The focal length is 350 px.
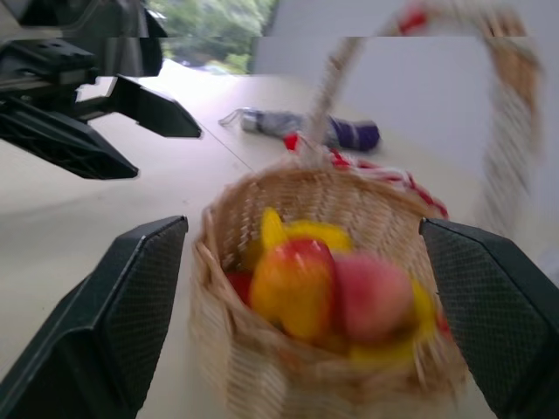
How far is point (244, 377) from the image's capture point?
0.558 feet

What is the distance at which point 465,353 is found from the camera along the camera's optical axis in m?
0.08

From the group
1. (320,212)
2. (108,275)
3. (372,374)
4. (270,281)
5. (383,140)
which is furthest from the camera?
(383,140)

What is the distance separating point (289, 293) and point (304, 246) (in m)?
0.03

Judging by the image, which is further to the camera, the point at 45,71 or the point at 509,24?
the point at 45,71

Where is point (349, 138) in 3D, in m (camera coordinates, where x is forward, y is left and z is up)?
(0.566, -0.122, 0.114)

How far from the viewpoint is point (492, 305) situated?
0.07 meters

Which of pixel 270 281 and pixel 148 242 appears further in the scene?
pixel 270 281

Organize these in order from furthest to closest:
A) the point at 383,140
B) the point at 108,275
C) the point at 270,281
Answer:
1. the point at 383,140
2. the point at 270,281
3. the point at 108,275

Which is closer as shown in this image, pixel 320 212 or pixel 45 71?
pixel 45 71

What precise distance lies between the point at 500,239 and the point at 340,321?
149 millimetres

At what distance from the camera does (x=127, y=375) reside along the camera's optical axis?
0.06 m

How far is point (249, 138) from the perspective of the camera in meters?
0.57

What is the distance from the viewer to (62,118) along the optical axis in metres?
0.19

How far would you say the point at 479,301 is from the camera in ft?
0.25

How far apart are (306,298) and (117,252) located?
136 mm

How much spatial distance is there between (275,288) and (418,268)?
0.478ft

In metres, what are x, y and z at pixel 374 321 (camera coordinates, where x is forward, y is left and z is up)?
(0.208, -0.060, -0.069)

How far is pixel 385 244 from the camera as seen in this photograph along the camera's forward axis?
0.991 ft

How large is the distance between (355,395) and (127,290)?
12.0 cm

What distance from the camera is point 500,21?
0.14m

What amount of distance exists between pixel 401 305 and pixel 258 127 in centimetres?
41.2

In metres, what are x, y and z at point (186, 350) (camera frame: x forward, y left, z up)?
(0.239, 0.062, -0.099)
